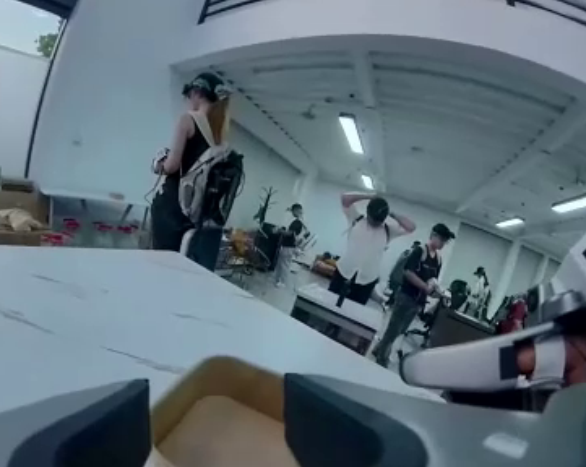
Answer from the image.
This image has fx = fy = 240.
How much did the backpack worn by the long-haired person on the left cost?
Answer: The photo can't show what the backpack cost, so I can't tell.
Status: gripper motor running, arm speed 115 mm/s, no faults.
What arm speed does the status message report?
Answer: 115 mm/s
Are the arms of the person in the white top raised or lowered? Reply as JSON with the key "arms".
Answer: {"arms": "raised"}
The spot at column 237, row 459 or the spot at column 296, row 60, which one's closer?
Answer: the spot at column 237, row 459
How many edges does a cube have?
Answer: A cube has 12 edges.
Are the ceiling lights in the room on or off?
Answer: They are on.
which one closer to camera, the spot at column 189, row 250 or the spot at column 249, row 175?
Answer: the spot at column 189, row 250
